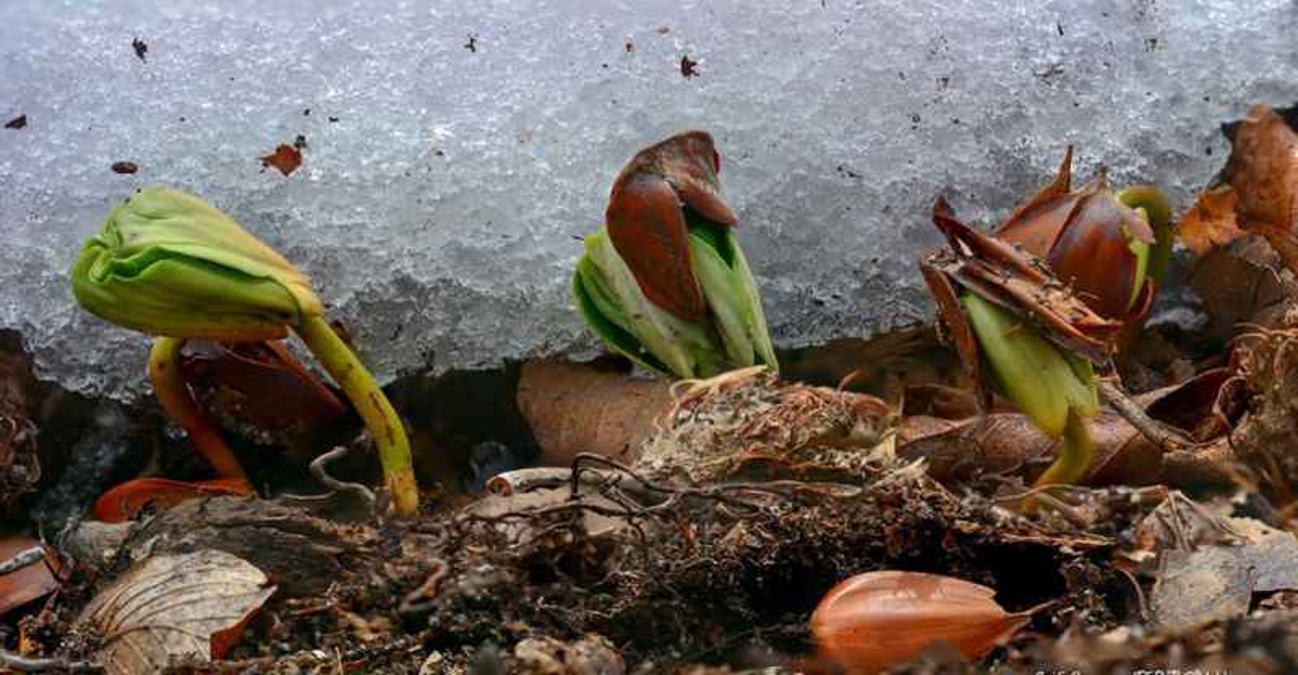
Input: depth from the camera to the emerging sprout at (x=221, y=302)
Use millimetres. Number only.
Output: 158
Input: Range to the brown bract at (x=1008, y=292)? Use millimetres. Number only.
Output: 156
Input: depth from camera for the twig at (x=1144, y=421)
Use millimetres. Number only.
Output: 165
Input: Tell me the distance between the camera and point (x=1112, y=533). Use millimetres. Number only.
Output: 151
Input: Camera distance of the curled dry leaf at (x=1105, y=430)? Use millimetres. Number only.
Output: 171
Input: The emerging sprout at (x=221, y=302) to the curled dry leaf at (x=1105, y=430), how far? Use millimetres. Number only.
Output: 69
